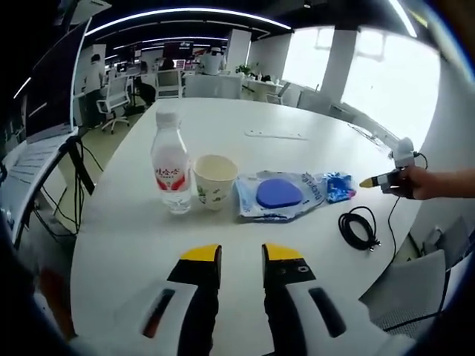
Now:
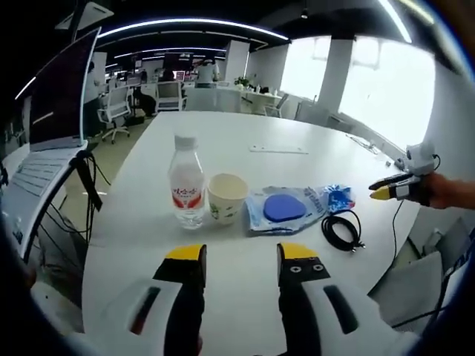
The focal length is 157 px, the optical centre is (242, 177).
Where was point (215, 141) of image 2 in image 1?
[211, 126]
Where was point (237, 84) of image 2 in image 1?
[239, 72]
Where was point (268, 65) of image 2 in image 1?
[270, 54]
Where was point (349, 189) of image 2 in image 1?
[349, 177]
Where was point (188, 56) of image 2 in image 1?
[189, 45]
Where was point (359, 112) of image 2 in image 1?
[362, 103]
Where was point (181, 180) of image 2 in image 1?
[163, 160]
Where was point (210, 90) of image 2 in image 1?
[210, 77]
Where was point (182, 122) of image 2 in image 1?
[178, 108]
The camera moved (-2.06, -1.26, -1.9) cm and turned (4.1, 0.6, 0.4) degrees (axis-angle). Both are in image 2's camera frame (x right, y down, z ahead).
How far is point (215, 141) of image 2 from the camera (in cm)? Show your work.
In image 1: (211, 126)
Lens distortion: small
Without the rotation = (211, 126) rotated by (-4.1, -0.6, -0.4) degrees = (210, 138)
Parallax in x = 210 - 215 = -5 px, too small to triangulate
Estimated depth ≈ 60.9 cm
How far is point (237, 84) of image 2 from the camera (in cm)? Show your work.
In image 1: (239, 72)
Lens distortion: too large to triangulate
Estimated depth ≈ 322.2 cm
